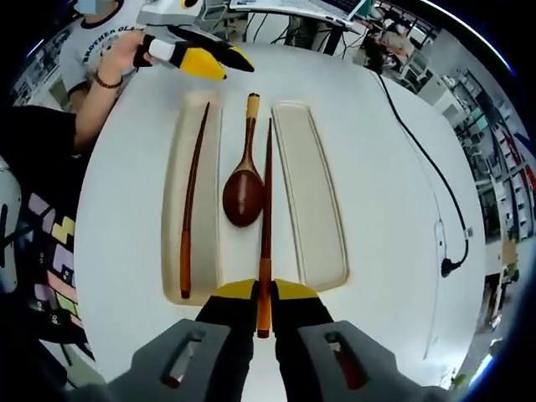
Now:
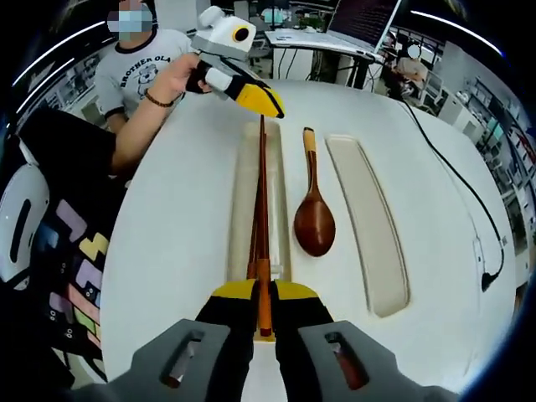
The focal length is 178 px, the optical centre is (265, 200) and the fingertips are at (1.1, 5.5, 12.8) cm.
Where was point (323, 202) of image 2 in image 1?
[255, 171]
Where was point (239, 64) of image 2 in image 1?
[192, 29]
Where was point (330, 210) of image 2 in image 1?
[261, 179]
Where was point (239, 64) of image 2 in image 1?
[191, 28]
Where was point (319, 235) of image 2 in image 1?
[241, 205]
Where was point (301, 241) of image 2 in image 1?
[227, 211]
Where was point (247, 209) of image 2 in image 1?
[181, 181]
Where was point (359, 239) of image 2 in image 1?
[294, 212]
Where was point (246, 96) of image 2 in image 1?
[189, 61]
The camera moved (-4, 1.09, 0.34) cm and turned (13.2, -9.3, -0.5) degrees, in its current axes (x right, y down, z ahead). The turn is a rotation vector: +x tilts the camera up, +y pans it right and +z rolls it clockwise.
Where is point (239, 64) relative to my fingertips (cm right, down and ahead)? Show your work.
In image 1: (192, 29)
Lens distortion: too large to triangulate
Depth ≈ 19.3 cm
Right of the camera ≈ -3.7 cm
Down from the camera ≈ -19.1 cm
From the fingertips = (right, down, depth) - fingertips = (-3.7, -19.1, 19.3) - (1.1, 5.5, 12.8) = (-4.8, -24.6, 6.5) cm
Would closing now pinch that exact spot? no
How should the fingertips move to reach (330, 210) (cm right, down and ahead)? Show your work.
In image 1: (261, 179)
Lens distortion: too large to triangulate
Depth ≈ 16.6 cm
Right of the camera ≈ 6.3 cm
Down from the camera ≈ 1.0 cm
From the fingertips = (right, down, depth) - fingertips = (6.3, 1.0, 16.6) - (1.1, 5.5, 12.8) = (5.2, -4.5, 3.8) cm
Would closing now pinch that exact spot? no
